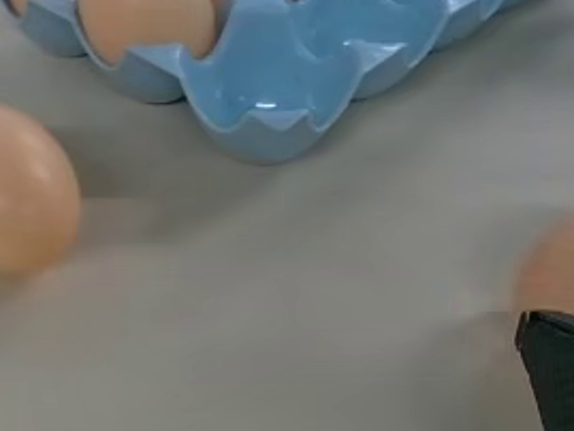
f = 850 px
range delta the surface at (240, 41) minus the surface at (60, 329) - 4.8 centimetres
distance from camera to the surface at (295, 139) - 24.9 centimetres
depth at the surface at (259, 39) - 25.3 centimetres
